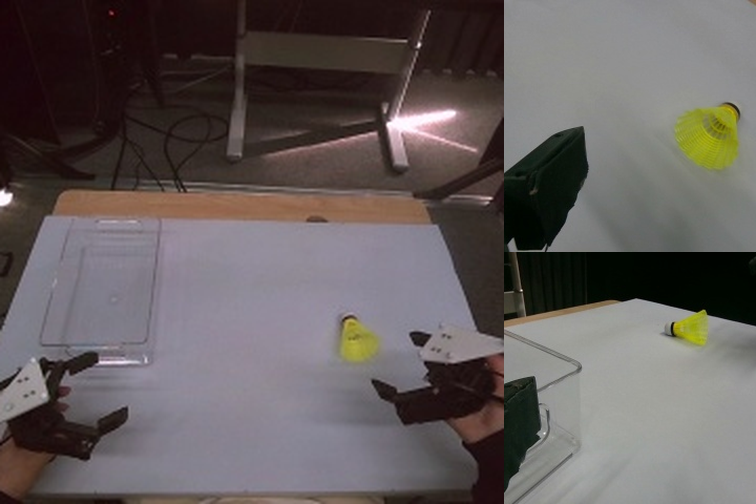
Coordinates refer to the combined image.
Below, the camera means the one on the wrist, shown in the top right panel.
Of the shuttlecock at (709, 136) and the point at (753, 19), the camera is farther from the point at (753, 19).
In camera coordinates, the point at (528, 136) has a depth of 238 mm.
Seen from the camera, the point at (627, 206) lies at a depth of 205 mm.
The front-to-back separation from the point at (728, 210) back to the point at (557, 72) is 80 mm.
